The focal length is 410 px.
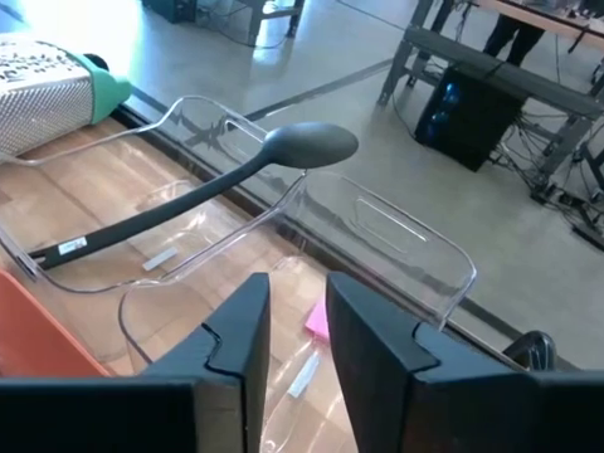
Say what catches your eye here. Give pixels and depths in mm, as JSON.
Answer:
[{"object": "black spoon", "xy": [242, 170], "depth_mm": 396}]

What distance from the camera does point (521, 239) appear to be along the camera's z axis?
2.27m

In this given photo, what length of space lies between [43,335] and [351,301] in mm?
237

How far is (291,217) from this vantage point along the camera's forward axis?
0.47 m

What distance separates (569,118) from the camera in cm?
269.8

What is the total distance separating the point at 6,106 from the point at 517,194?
9.044ft

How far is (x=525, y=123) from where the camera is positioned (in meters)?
2.78

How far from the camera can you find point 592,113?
2.46 m

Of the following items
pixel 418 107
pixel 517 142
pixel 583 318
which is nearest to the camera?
pixel 583 318

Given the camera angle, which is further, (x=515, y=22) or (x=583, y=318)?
(x=515, y=22)

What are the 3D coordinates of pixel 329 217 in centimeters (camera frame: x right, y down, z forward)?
(2.7, -1.0, 42.4)

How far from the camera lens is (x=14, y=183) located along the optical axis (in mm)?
414

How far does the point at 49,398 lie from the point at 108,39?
3263 millimetres

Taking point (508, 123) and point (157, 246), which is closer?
point (157, 246)

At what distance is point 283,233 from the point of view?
470 mm

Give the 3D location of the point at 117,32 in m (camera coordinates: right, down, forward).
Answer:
(-1.336, -1.411, 2.830)

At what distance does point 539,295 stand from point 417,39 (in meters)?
1.72

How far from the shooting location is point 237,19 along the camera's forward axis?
131.13 inches
